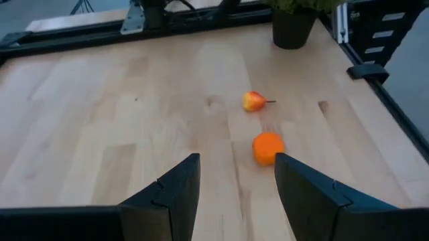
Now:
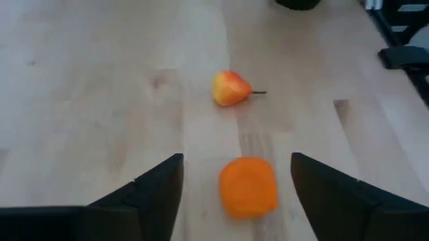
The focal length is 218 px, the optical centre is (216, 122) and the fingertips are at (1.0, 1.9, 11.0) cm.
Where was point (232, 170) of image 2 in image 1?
[258, 140]
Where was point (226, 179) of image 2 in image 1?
[255, 145]
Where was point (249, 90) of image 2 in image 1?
[265, 101]
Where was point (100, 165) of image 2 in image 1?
[184, 148]
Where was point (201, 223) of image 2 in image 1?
[245, 169]
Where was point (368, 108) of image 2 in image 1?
[340, 104]
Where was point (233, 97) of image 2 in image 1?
[256, 106]
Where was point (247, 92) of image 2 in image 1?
[264, 102]
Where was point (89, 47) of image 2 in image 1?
[166, 86]
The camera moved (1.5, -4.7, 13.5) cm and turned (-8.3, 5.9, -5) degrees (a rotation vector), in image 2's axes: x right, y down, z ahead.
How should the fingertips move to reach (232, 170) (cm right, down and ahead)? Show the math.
Match in image 1: (258, 140)
Lens distortion: small
Without the rotation = (258, 140) rotated by (8.3, -5.9, 5) degrees = (235, 111)
Parallax in y = 111 - 170 = -59 px
Pixels from centre = 111 - 122 = -11 px
Depth = (focal length · move down - pixels from centre · move ahead) / parallax = (218 · (-4.7) - (-11) · 13.5) / (-59) = (-1024.6 - (-148.5)) / (-59) = -876.1 / (-59) = 14.8 cm
Right of the camera = (x - centre x) · depth / focal length = (232 - 216) · 14.8 / 218 = 1.1 cm
Down from the camera = (y - centre y) · depth / focal length = (170 - 122) · 14.8 / 218 = 3.3 cm
From the fingertips = (right, down, depth) - fingertips = (1.1, 3.3, 14.8) - (1.0, 1.9, 11.0) = (0.1, 1.4, 3.8) cm
If I closed now, would that point be between the fingertips? no
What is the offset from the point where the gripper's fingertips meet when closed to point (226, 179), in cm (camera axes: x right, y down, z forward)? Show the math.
Match in image 1: (255, 145)
Lens distortion: small
Without the rotation = (255, 145) rotated by (8.3, -5.9, 5) degrees = (231, 116)
Parallax in y = 116 - 179 = -63 px
Pixels from centre = 116 - 122 = -6 px
Depth = (focal length · move down - pixels from centre · move ahead) / parallax = (218 · (-4.7) - (-6) · 13.5) / (-63) = (-1024.6 - (-81)) / (-63) = -943.6 / (-63) = 15.0 cm
Right of the camera = (x - centre x) · depth / focal length = (226 - 216) · 15.0 / 218 = 0.7 cm
Down from the camera = (y - centre y) · depth / focal length = (179 - 122) · 15.0 / 218 = 3.9 cm
From the fingertips = (right, down, depth) - fingertips = (0.7, 3.9, 15.0) - (1.0, 1.9, 11.0) = (-0.3, 2.0, 4.0) cm
If I closed now, would that point be between the fingertips? no
